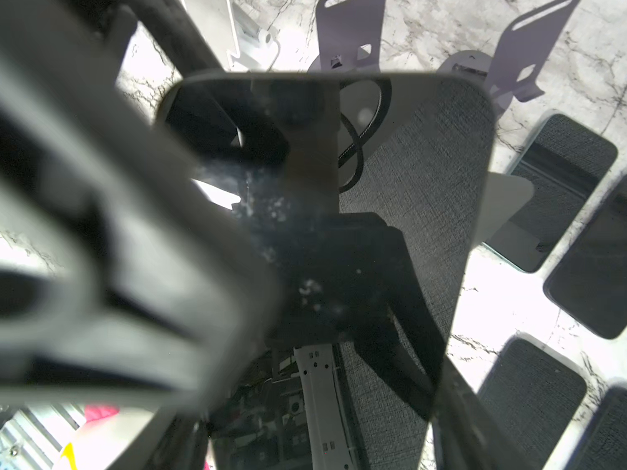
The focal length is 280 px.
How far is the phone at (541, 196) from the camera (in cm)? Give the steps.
Physical span ≈ 14.5 cm
Edges: (502, 256), (587, 128)
Apparent span = √((587 − 502)² + (256 − 128)²) = 154 px
Distance = focal length × physical span ÷ apparent span = 280 × 14.5 ÷ 154 = 26.4 cm
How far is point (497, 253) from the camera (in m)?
0.277
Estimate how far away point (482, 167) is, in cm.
6.8
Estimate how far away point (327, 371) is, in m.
0.079
